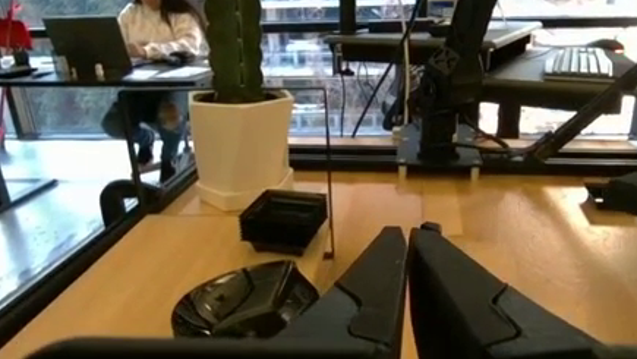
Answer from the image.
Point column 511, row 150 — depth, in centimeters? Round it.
Roughly 73 cm.

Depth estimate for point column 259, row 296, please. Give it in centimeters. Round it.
Roughly 32 cm.

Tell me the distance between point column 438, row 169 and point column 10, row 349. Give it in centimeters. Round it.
Roughly 56 cm.

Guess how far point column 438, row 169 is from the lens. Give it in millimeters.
Roughly 728 mm.

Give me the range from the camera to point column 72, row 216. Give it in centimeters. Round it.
Roughly 271 cm.

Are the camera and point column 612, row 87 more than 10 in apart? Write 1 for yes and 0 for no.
1

